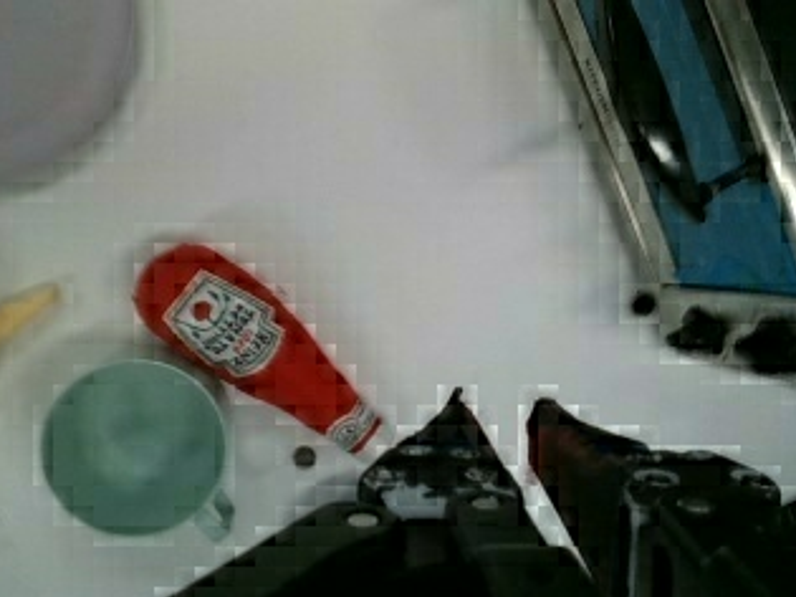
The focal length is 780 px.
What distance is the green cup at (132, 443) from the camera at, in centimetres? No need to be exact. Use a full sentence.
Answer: In this image, the depth of the green cup at (132, 443) is roughly 46 centimetres.
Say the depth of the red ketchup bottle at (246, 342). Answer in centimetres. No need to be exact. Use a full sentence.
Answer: The z-distance from the camera to the red ketchup bottle at (246, 342) is 44 centimetres.
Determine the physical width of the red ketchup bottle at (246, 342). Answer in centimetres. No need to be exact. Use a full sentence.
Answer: From the image, the width of the red ketchup bottle at (246, 342) is estimated at 5 centimetres.
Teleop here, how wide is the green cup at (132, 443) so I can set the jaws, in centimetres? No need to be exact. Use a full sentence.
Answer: The real width of the green cup at (132, 443) is roughly 10 centimetres.
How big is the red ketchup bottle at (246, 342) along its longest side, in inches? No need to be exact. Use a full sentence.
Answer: In real life, the red ketchup bottle at (246, 342) is about 7 inches long.
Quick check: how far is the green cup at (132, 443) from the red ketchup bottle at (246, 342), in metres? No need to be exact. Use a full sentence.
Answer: Measured point to point, the green cup at (132, 443) and the red ketchup bottle at (246, 342) are 0.09 metres apart.
